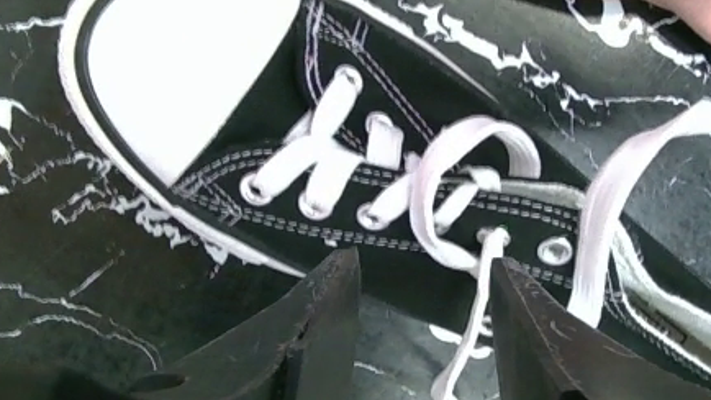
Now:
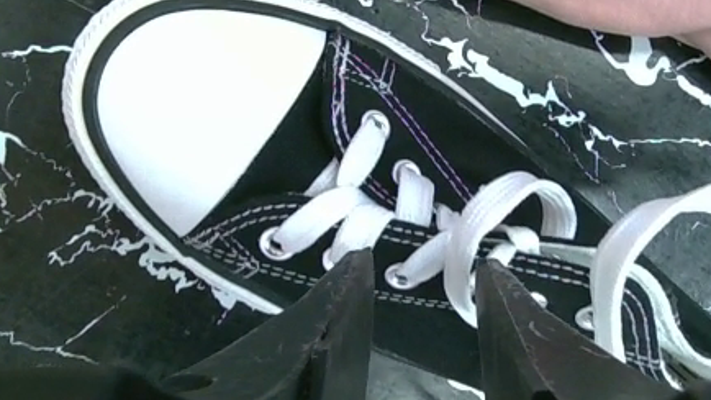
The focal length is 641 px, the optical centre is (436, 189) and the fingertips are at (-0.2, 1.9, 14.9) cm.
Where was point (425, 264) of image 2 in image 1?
[393, 203]
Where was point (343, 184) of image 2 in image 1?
[316, 132]
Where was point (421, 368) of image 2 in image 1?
[401, 312]
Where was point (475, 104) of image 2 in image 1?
[448, 63]
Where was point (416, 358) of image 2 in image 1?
[395, 302]
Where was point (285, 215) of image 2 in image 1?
[263, 161]
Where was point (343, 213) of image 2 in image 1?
[315, 158]
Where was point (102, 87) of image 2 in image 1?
[92, 48]
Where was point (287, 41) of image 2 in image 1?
[262, 2]
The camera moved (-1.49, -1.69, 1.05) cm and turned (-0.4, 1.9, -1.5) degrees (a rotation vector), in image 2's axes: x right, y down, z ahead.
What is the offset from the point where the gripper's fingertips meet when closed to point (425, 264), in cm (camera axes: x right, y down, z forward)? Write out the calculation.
In image 1: (393, 203)
Lens distortion: small
Without the rotation = (393, 203) rotated by (0.4, -1.9, 1.5) degrees = (371, 197)
Shift in y = 197 - 264 = -67 px
Pixels from centre = 197 - 189 = 8 px
Depth = (focal length · move down - pixels from centre · move ahead) / shift = (641 · (-1.69) - 8 · 1.05) / (-67) = (-1083.29 - 8.4) / (-67) = -1091.69 / (-67) = 16.3 cm
Right of the camera = (x - centre x) · depth / focal length = (425 - 436) · 16.3 / 641 = -0.3 cm
Down from the camera = (y - centre y) · depth / focal length = (264 - 189) · 16.3 / 641 = 1.9 cm
Offset = (right, down, depth) - fingertips = (-0.3, 1.9, 16.3) - (-0.2, 1.9, 14.9) = (-0.1, 0.0, 1.4) cm
Between the fingers? maybe
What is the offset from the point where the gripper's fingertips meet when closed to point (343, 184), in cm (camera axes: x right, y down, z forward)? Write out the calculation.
In image 1: (316, 132)
Lens distortion: small
Without the rotation = (316, 132) rotated by (0.4, -1.9, 1.5) degrees = (295, 124)
Shift in y = 124 - 184 = -60 px
Pixels from centre = 124 - 189 = -65 px
Depth = (focal length · move down - pixels from centre · move ahead) / shift = (641 · (-1.69) - (-65) · 1.05) / (-60) = (-1083.29 - (-68.25)) / (-60) = -1015.04 / (-60) = 16.9 cm
Right of the camera = (x - centre x) · depth / focal length = (343 - 436) · 16.9 / 641 = -2.5 cm
Down from the camera = (y - centre y) · depth / focal length = (184 - 189) · 16.9 / 641 = -0.1 cm
Offset = (right, down, depth) - fingertips = (-2.5, -0.1, 16.9) - (-0.2, 1.9, 14.9) = (-2.3, -2.0, 2.0) cm
Between the fingers? no
